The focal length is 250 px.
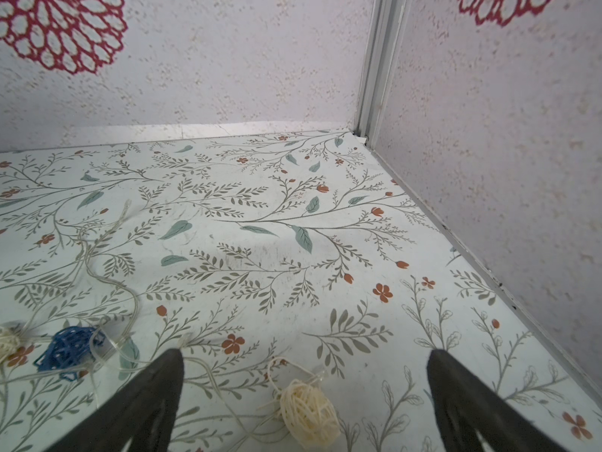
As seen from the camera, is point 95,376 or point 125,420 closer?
point 125,420

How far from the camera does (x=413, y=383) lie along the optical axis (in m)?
0.172

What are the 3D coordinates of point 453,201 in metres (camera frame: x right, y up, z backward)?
(0.205, 0.030, -0.332)

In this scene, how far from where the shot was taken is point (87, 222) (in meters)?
0.266

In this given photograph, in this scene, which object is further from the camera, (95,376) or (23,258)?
(23,258)

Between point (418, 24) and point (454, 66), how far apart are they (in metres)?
0.098

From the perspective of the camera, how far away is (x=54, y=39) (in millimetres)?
338

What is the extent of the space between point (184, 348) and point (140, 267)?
0.090 m

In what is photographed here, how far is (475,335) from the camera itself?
19.7 centimetres

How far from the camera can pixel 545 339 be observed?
0.240 m

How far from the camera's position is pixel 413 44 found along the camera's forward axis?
0.365m

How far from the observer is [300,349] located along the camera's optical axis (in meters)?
0.185

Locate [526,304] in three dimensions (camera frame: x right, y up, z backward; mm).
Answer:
(239, -77, -261)

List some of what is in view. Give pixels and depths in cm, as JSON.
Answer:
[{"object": "blue ball", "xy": [66, 350], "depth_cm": 15.9}]

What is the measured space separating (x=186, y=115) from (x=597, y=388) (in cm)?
58.6

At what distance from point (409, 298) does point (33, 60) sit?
0.543m

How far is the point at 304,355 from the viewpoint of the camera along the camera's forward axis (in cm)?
18.2

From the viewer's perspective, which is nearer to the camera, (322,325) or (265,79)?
(322,325)
